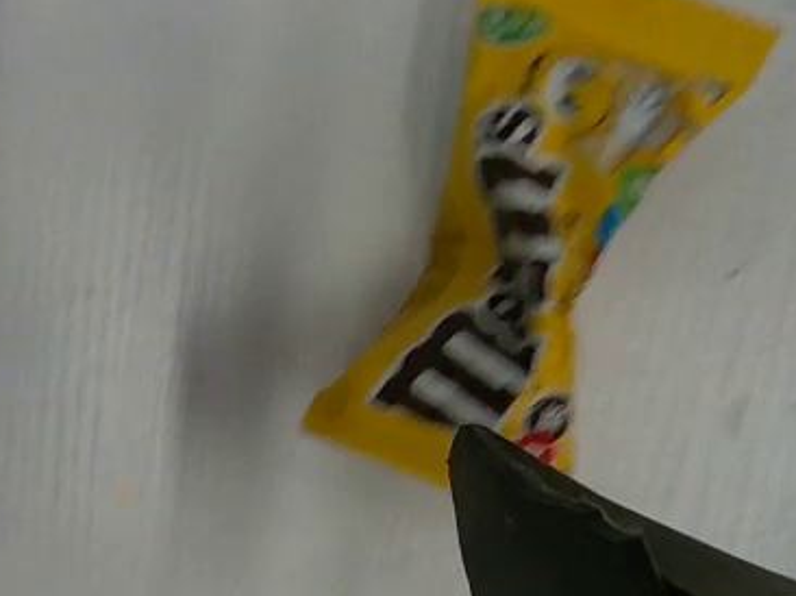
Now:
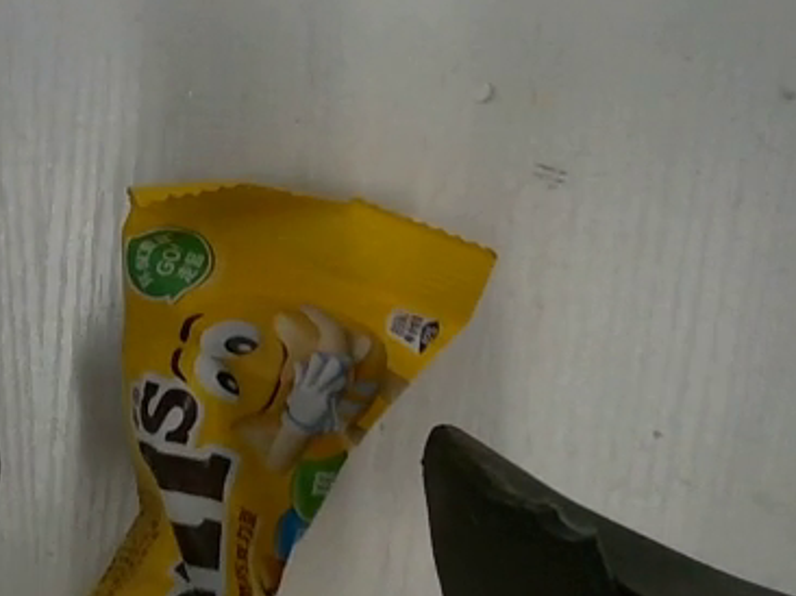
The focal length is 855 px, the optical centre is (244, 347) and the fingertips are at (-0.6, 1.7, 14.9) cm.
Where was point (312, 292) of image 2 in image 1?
[634, 47]
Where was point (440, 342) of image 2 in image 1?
[727, 101]
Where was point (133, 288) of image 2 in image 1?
[483, 40]
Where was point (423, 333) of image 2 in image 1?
[715, 91]
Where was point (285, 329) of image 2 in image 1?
[615, 69]
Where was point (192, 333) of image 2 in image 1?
[540, 68]
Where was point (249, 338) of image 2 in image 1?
[586, 73]
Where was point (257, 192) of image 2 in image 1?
out of view
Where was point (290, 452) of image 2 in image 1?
[616, 159]
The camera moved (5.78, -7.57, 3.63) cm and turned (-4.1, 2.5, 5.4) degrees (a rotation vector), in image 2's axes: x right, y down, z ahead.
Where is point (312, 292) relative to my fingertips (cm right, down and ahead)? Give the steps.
Match in image 1: (634, 47)
Lens distortion: small
Corrected for the turn = (634, 47) rotated by (4.1, -2.5, -5.4) degrees = (568, -52)
Parallax in y = -52 - 292 = -344 px
Pixels from centre = -52 - 347 = -399 px
Depth = (focal length · move down - pixels from centre · move ahead) / parallax = (855 · (-7.57) - (-399) · 3.63) / (-344) = (-6472.35 - (-1448.37)) / (-344) = -5023.98 / (-344) = 14.6 cm
Right of the camera = (x - centre x) · depth / focal length = (312 - 244) · 14.6 / 855 = 1.2 cm
Down from the camera = (y - centre y) · depth / focal length = (292 - 347) · 14.6 / 855 = -0.9 cm
From the fingertips = (right, down, depth) - fingertips = (1.2, -0.9, 14.6) - (-0.6, 1.7, 14.9) = (1.8, -2.6, -0.3) cm
Between the fingers? no
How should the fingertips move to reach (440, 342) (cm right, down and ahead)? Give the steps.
Match in image 1: (727, 101)
Lens distortion: small
Corrected for the turn = (727, 101) rotated by (4.1, -2.5, -5.4) degrees = (662, -3)
Parallax in y = -3 - 342 = -345 px
Pixels from centre = -3 - 347 = -350 px
Depth = (focal length · move down - pixels from centre · move ahead) / parallax = (855 · (-7.57) - (-350) · 3.63) / (-345) = (-6472.35 - (-1270.5)) / (-345) = -5201.85 / (-345) = 15.1 cm
Right of the camera = (x - centre x) · depth / focal length = (440 - 244) · 15.1 / 855 = 3.5 cm
Down from the camera = (y - centre y) · depth / focal length = (342 - 347) · 15.1 / 855 = -0.1 cm
From the fingertips = (right, down, depth) - fingertips = (3.5, -0.1, 15.1) - (-0.6, 1.7, 14.9) = (4.1, -1.8, 0.2) cm
Between the fingers? maybe
